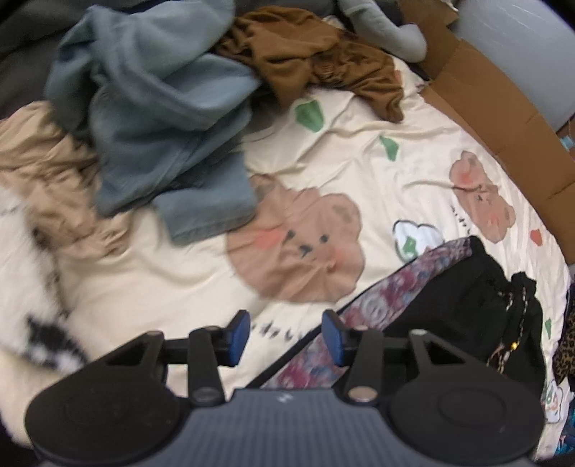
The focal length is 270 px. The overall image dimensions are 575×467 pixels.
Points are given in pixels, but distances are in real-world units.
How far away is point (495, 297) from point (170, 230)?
19.13 inches

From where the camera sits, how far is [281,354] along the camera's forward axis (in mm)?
286

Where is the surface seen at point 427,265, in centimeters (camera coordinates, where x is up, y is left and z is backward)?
(-1.9, -18.3, -31.3)

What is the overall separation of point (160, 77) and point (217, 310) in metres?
0.27

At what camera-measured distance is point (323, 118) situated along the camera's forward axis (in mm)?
397

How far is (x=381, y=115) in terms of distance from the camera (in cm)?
44.1

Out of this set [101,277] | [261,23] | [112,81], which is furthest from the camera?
[261,23]

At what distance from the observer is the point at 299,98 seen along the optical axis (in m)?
0.41

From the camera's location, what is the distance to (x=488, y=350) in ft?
0.94

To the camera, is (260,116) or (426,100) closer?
(260,116)

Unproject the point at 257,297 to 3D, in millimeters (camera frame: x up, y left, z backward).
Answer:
(-53, 33, -301)

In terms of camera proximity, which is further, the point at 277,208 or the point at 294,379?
the point at 277,208

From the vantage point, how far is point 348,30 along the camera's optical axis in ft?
1.51

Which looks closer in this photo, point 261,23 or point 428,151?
point 261,23

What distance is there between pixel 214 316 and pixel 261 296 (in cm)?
5.9

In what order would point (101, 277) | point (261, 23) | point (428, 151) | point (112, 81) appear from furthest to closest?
point (428, 151), point (261, 23), point (101, 277), point (112, 81)

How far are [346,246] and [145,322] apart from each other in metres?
0.26

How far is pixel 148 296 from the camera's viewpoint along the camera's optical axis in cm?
27.7

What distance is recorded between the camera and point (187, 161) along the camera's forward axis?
0.29 metres

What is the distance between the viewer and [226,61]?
0.28 metres

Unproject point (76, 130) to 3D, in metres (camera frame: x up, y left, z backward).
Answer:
(0.159, 0.277, -0.245)

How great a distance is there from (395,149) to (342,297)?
299mm

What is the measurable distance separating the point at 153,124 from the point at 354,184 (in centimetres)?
29.3
